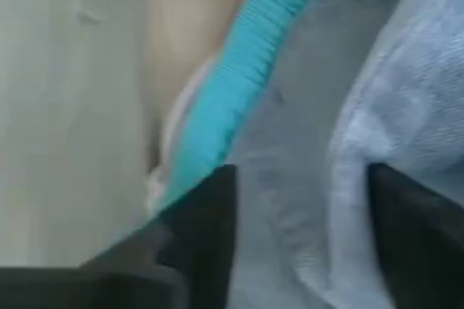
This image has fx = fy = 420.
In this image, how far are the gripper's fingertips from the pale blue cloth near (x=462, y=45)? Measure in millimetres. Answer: It's 51 millimetres.
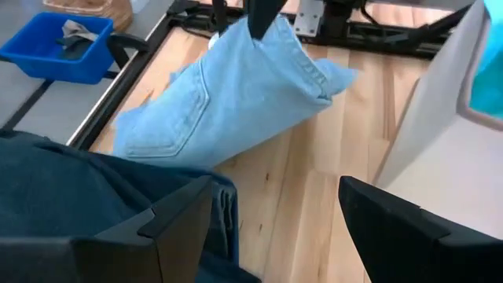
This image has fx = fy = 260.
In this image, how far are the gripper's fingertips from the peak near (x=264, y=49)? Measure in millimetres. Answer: It's 134 millimetres.
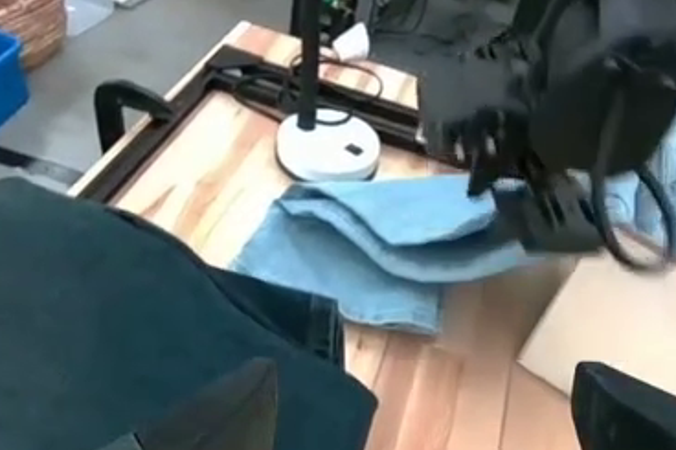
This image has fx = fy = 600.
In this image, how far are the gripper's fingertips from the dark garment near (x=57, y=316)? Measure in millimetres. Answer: It's 295 millimetres.
